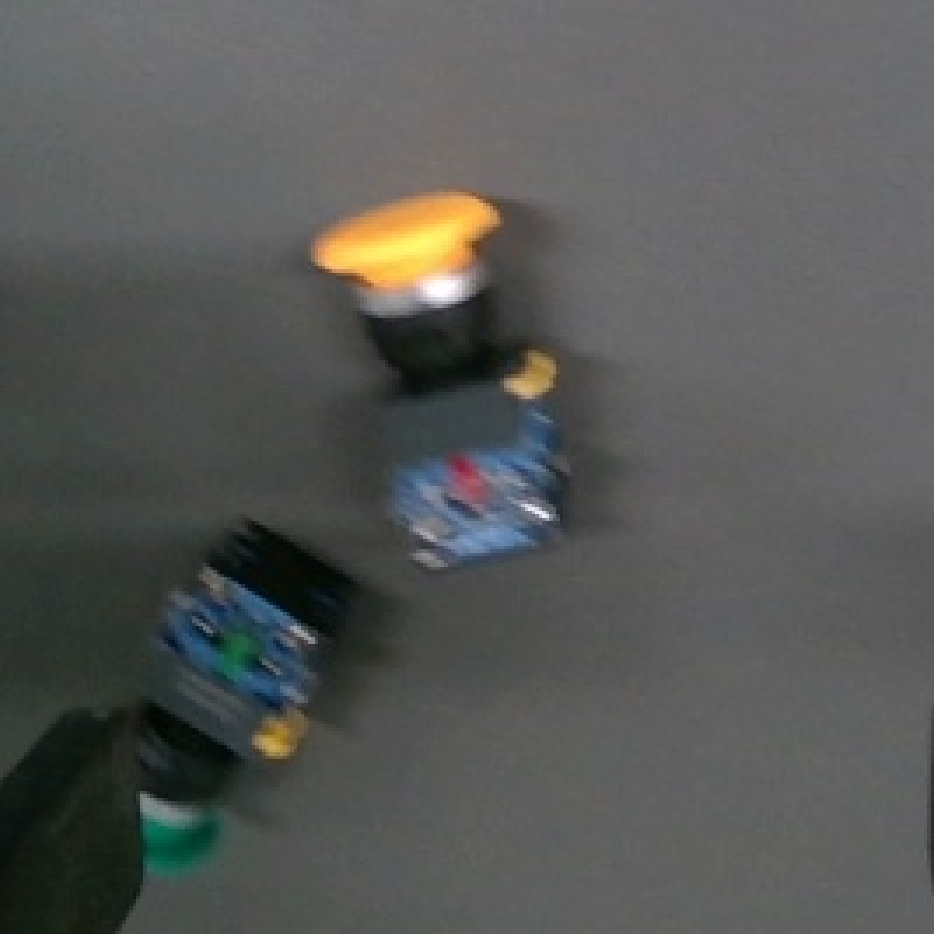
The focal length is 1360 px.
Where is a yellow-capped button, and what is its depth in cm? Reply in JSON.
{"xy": [414, 239], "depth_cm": 29.5}
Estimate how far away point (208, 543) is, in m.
0.34
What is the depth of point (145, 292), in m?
0.33
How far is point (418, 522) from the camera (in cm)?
30.5
